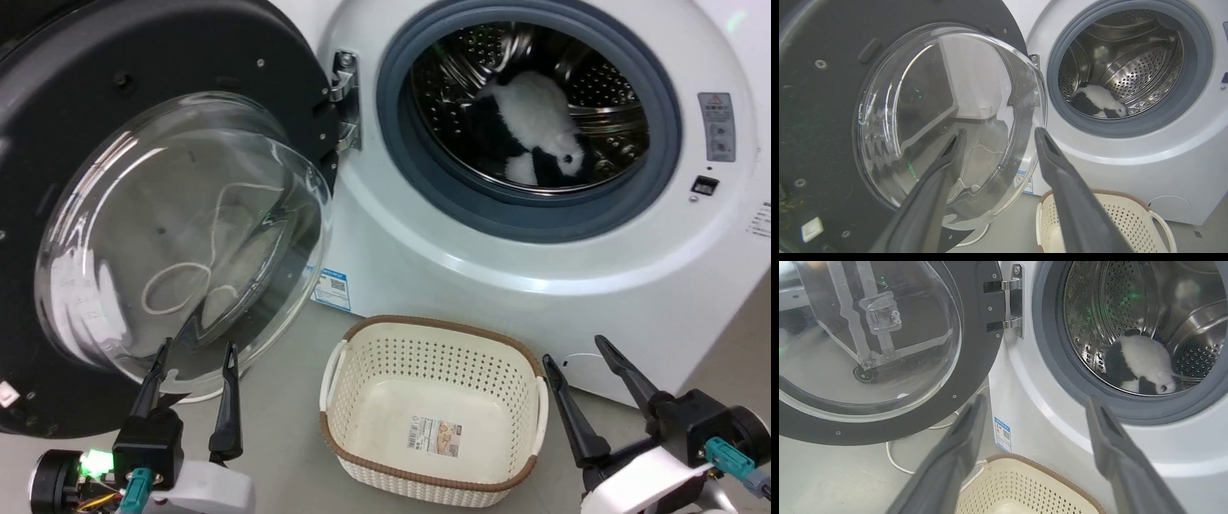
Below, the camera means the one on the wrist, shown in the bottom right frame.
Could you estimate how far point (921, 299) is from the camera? approximately 35.7 cm
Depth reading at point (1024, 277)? approximately 45.9 cm
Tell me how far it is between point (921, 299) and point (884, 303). approximately 4.8 cm
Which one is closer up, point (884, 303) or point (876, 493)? point (884, 303)
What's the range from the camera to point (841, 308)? approximately 34.5 cm
